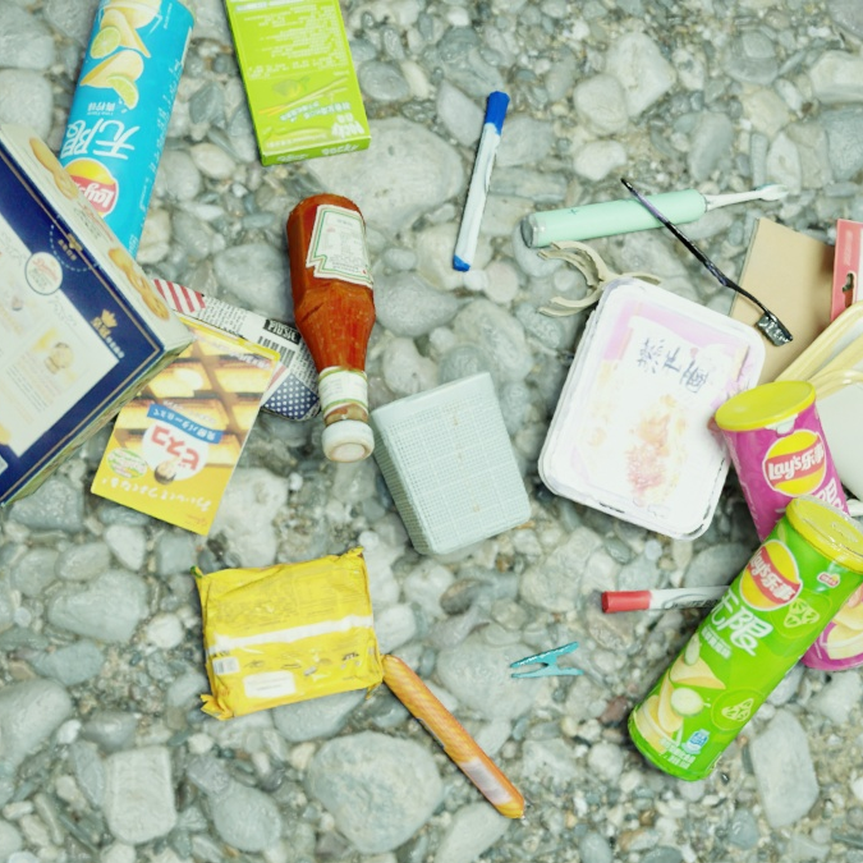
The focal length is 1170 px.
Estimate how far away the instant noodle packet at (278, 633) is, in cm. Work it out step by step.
Edges: (204, 647), (373, 619)
Physical size ≈ 12.1 cm
Size in pixels = √((373 − 204)² + (647 − 619)²) = 171 px
Distance from the camera = focal length × physical size / size in pixels = 1170 × 12.1 / 171 = 82.8 cm
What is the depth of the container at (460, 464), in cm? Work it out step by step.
Edges: (424, 391), (475, 544)
Physical size ≈ 11.6 cm
Size in pixels = √((475 − 424)² + (544 − 391)²) = 161 px
Distance from the camera = focal length × physical size / size in pixels = 1170 × 11.6 / 161 = 84.3 cm
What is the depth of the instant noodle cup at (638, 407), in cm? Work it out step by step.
Edges: (692, 300), (617, 518)
Physical size ≈ 17.4 cm
Size in pixels = √((692 − 617)² + (518 − 300)²) = 231 px
Distance from the camera = focal length × physical size / size in pixels = 1170 × 17.4 / 231 = 88.1 cm
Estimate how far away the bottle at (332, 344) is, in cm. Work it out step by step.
Edges: (320, 194), (351, 462)
Physical size ≈ 18.9 cm
Size in pixels = √((351 − 320)² + (462 − 194)²) = 270 px
Distance from the camera = focal length × physical size / size in pixels = 1170 × 18.9 / 270 = 81.9 cm
